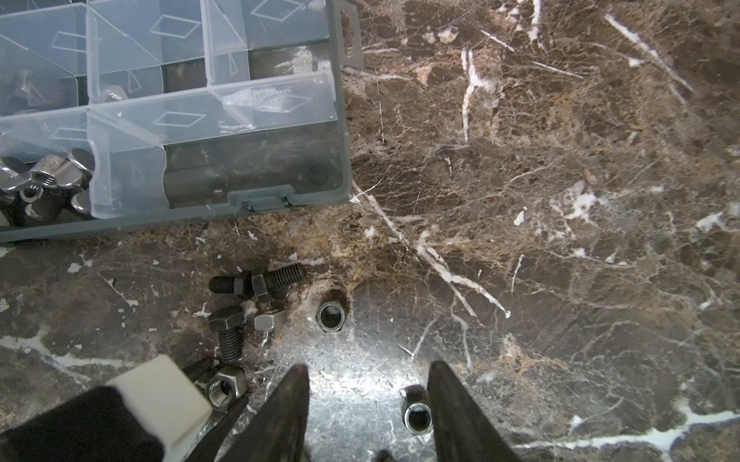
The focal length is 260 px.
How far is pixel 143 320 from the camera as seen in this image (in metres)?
0.202

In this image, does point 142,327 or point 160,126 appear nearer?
point 160,126

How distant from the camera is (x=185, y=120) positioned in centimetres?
17.6

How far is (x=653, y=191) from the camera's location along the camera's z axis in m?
0.194

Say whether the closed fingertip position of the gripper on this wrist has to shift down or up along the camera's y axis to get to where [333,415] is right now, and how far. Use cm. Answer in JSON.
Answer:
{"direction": "down", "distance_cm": 7.8}

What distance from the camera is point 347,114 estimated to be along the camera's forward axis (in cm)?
20.8

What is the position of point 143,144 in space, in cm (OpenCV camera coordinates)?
(-16.2, -5.7, 18.7)

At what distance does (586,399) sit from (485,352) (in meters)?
0.077

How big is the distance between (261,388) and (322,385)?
4.7 cm

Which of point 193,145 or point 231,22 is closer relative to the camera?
point 231,22

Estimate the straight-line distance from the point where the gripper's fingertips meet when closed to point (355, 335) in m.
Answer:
0.104

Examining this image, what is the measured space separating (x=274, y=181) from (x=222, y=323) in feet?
0.335

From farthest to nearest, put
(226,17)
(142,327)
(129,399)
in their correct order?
(142,327) > (226,17) > (129,399)

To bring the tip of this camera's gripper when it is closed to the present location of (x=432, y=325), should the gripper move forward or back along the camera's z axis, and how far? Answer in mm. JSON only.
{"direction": "forward", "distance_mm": 98}

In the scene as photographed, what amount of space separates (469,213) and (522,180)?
4.7 cm

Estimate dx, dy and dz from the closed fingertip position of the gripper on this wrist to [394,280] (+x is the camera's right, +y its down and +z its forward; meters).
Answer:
(0.019, -0.015, 0.102)

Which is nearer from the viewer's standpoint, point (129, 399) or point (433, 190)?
point (129, 399)

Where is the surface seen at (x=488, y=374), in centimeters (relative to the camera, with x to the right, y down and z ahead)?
(8.7, 9.9, 19.0)

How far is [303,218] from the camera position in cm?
20.3

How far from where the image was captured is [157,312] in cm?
20.2

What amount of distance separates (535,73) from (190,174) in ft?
0.929

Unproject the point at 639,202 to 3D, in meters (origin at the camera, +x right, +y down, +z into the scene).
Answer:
(0.203, -0.019, 0.194)

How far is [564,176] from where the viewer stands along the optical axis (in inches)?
7.77

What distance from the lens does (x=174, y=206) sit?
20.4 cm

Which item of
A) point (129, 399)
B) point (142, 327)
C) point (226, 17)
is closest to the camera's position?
point (129, 399)

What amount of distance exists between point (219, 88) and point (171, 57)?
0.107 m

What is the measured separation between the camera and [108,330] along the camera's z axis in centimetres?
20.3
